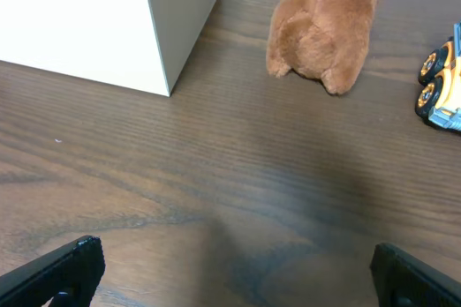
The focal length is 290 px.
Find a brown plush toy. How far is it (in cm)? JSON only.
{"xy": [321, 27], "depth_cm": 21.6}
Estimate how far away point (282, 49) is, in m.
0.246
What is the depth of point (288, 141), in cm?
23.4
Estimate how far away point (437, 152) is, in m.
0.236
